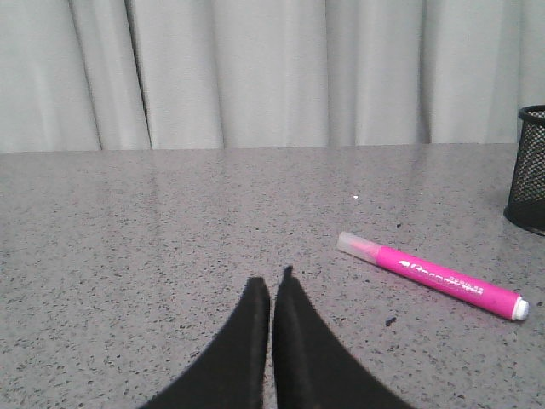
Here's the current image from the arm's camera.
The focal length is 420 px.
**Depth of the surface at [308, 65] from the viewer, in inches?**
~23.0 inches

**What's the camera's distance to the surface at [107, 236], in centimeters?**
~37.0 centimeters

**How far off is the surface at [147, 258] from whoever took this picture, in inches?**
~13.1 inches

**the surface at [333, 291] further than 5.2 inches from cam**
Yes

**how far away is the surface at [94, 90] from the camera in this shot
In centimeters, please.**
~59.9 centimeters

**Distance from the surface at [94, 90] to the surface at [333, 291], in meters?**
~0.476 meters

